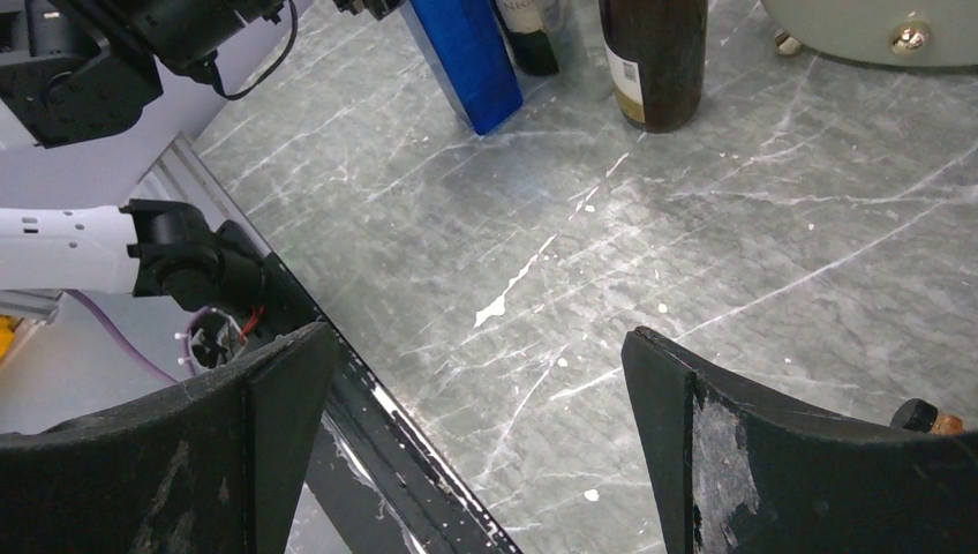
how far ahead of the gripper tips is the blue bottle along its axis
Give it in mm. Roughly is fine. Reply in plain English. The approach depth from the fingertips to the blue bottle is about 320 millimeters.
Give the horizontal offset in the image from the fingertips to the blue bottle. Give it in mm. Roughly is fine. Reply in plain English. The horizontal offset in the image from the tool tip to the blue bottle is 31 millimeters to the left.
